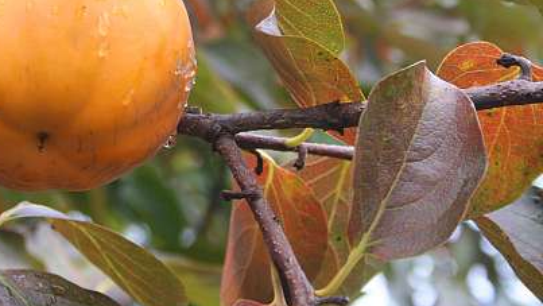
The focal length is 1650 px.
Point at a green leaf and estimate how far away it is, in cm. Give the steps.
Location: (111, 259)
Endpoints: (16, 205), (186, 299)
Apparent span = sqrt((186 - 16)^2 + (299 - 205)^2) = 194 px
True span ≈ 5.8 cm
Depth = focal length * true span / apparent span = 1650 * 5.8 / 194 = 49.3 cm
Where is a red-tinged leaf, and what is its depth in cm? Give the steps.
Location: (414, 165)
Endpoints: (392, 258), (433, 74)
Apparent span = sqrt((433 - 392)^2 + (258 - 74)^2) = 189 px
True span ≈ 4.9 cm
Depth = focal length * true span / apparent span = 1650 * 4.9 / 189 = 42.8 cm
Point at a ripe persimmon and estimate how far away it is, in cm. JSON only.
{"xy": [57, 66], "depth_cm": 39.1}
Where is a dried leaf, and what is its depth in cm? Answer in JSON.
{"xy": [251, 237], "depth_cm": 49.9}
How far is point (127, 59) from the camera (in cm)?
39.9
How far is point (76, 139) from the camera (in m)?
0.403
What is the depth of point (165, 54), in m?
0.406
